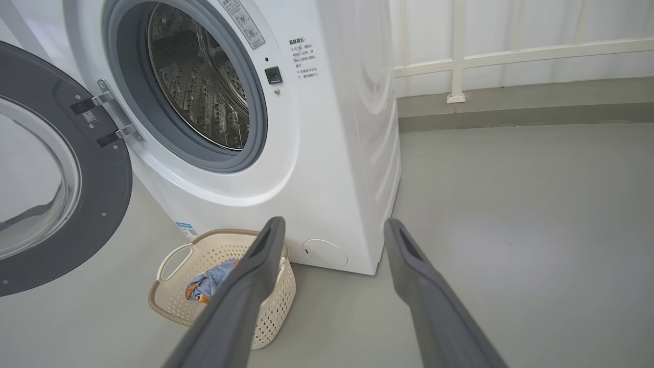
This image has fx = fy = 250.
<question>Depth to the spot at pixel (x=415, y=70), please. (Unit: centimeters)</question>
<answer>about 106.9 centimeters</answer>
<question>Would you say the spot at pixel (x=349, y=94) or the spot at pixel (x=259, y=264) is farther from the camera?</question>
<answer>the spot at pixel (x=349, y=94)</answer>
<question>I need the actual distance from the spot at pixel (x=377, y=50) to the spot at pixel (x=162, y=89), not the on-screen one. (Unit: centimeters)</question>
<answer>about 46.7 centimeters</answer>
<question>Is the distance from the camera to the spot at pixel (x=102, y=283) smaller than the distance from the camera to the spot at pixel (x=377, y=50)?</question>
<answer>no</answer>
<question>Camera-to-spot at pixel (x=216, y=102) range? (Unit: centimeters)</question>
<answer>about 62.0 centimeters</answer>
